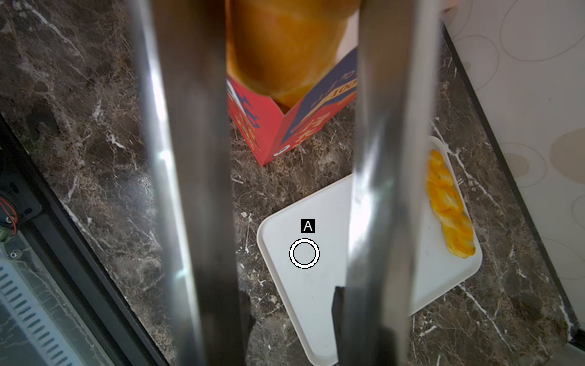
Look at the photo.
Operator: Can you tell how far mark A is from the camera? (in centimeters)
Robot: about 35.6 centimeters
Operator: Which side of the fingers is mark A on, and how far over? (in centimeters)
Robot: 2.0 centimeters right
